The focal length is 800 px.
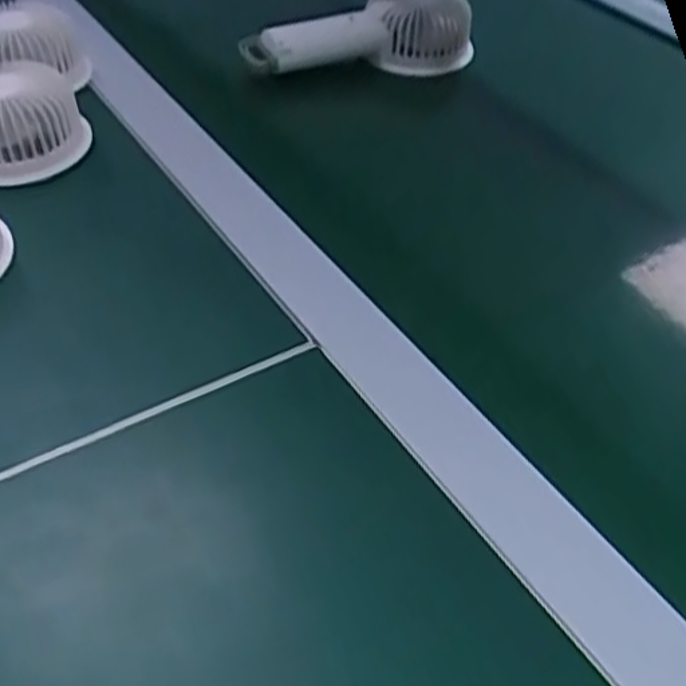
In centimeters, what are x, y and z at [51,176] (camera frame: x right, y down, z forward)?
(-17.7, -10.1, 48.8)

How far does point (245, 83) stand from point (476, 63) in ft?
0.579

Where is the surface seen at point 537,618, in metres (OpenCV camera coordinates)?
(0.135, 0.191, 0.554)

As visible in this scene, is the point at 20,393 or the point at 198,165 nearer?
the point at 20,393

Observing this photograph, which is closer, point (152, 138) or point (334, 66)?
point (152, 138)

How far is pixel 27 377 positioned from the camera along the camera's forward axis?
1.279 ft

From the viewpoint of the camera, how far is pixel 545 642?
0.556 meters

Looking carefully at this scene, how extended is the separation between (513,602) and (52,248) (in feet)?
1.253

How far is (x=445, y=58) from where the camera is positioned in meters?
0.597

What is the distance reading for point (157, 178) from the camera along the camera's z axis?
20.43 inches

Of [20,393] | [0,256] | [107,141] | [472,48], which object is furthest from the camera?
[472,48]

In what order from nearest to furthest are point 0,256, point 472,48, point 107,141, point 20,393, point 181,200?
point 20,393 < point 0,256 < point 107,141 < point 181,200 < point 472,48

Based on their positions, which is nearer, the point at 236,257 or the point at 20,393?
the point at 20,393

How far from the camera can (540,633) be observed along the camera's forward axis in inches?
21.82

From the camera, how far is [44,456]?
340 mm

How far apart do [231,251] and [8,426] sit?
27.0cm

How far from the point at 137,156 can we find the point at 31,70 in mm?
97

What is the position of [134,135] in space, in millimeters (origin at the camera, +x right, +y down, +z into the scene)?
(-123, -123, 477)

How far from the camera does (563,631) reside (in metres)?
0.557

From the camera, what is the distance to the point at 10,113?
43.0 cm

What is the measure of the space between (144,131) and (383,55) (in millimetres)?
196

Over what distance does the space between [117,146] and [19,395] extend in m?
0.183

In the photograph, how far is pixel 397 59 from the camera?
0.582m
